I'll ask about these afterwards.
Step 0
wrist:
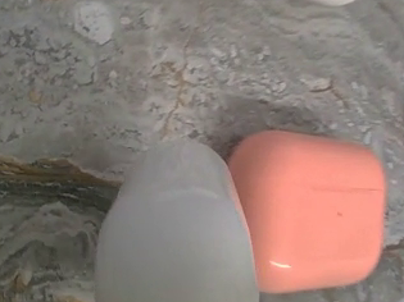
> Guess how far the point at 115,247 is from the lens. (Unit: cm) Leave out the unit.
6.4
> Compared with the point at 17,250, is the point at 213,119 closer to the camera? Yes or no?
no
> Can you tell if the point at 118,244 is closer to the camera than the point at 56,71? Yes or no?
yes
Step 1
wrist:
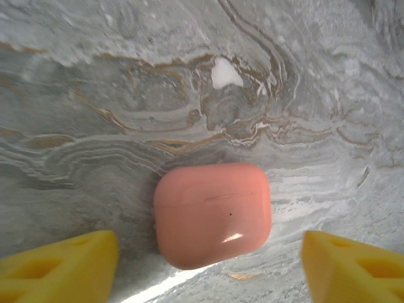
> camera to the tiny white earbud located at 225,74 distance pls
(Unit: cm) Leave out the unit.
14.1
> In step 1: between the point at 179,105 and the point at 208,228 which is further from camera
point at 179,105
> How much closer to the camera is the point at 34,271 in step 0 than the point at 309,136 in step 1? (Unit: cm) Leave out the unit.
6.3
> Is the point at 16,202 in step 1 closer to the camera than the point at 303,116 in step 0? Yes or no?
yes
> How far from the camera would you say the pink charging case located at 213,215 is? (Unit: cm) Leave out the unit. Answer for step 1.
10.5
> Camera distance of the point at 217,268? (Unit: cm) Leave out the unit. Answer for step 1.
12.8
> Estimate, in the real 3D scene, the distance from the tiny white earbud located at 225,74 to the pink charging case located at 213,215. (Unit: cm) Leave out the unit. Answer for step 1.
8.0
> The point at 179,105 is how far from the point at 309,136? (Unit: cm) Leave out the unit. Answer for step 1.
9.9
